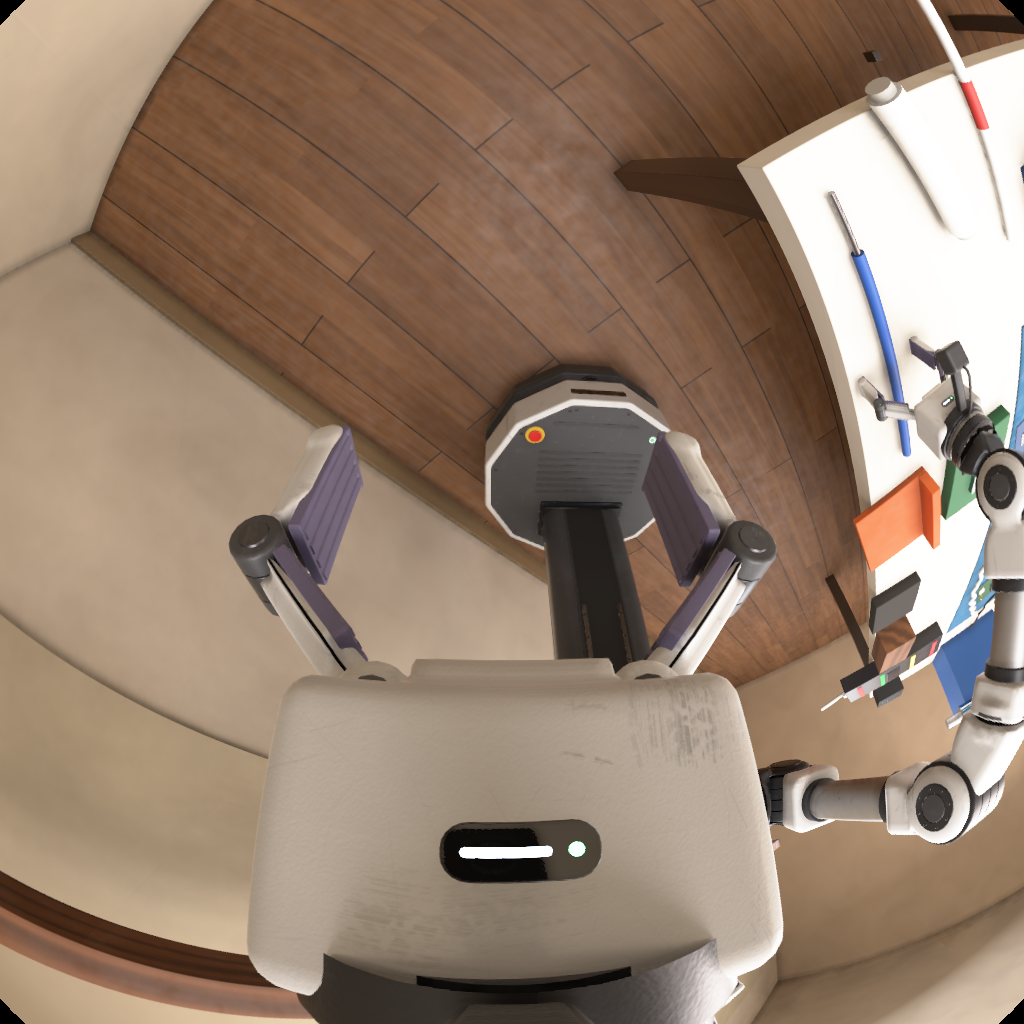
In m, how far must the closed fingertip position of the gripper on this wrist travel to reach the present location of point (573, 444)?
0.947

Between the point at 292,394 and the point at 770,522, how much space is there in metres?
1.933

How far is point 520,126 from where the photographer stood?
0.700 metres

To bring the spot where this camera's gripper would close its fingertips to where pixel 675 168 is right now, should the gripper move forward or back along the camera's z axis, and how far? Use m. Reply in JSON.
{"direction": "forward", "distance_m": 0.361}

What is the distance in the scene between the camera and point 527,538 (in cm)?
129.9

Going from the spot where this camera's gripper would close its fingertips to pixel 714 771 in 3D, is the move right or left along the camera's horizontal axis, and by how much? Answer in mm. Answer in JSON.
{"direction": "right", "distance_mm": 30}

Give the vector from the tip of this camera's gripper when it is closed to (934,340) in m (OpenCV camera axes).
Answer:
(0.534, -0.197, 0.178)

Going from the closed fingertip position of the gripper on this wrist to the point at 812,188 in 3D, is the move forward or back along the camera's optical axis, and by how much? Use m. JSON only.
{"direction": "forward", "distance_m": 0.098}

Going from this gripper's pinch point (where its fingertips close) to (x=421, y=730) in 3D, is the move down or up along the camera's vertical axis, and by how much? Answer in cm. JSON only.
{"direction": "down", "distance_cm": 4.7}

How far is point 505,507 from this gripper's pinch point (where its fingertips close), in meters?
1.070

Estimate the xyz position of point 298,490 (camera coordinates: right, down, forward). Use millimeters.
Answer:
(-55, -6, 101)

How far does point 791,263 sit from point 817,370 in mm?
1128

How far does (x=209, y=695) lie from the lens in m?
0.600

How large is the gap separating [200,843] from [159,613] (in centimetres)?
42.7

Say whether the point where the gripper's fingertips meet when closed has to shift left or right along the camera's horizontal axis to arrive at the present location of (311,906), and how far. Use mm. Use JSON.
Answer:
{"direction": "left", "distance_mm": 21}

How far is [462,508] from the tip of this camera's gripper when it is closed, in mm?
1422

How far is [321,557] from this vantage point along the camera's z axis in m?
0.105

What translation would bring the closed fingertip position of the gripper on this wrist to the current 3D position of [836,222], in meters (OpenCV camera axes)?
(0.308, -0.254, 0.116)

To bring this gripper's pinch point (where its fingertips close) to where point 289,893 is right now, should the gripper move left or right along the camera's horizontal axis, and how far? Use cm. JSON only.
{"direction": "left", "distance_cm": 2.4}

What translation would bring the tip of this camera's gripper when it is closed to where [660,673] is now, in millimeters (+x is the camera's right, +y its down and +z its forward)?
(29, 48, -65)
